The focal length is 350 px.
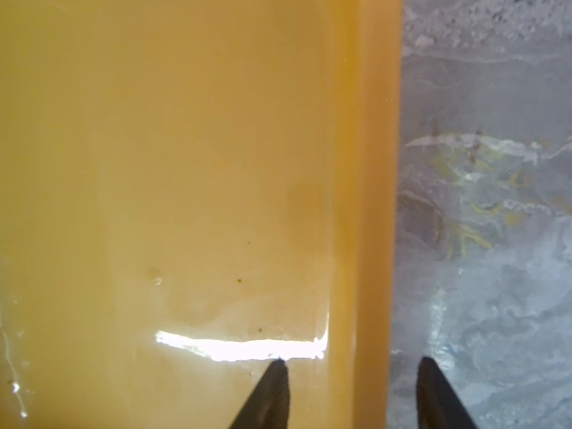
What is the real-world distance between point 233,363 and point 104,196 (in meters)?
0.074

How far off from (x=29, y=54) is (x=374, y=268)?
0.134 meters

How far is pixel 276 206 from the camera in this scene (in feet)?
0.401

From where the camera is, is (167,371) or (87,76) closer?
(87,76)

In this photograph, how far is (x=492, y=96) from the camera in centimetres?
9.7

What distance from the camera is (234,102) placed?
11.5cm

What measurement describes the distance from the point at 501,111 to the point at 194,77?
98 mm

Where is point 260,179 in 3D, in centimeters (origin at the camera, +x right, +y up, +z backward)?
(-0.8, 1.1, -12.1)

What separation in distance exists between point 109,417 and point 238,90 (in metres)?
0.137

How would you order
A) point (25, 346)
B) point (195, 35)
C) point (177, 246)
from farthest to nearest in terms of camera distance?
point (25, 346), point (177, 246), point (195, 35)

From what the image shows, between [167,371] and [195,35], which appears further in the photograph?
[167,371]

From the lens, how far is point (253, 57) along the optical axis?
0.360 feet

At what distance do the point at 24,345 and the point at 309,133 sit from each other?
0.140 metres

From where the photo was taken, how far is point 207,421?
0.515 feet

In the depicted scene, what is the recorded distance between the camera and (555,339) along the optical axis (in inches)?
4.49

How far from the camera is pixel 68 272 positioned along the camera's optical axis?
151mm

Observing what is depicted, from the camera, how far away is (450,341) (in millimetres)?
124

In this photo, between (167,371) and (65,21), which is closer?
(65,21)

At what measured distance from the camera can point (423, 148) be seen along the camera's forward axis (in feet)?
0.351

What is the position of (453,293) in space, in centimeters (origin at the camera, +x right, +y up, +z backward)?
(6.0, -2.6, -11.9)

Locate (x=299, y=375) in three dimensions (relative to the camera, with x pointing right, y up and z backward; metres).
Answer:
(0.007, -0.057, -0.141)

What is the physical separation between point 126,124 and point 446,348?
134mm

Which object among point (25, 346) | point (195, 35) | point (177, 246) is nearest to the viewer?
point (195, 35)
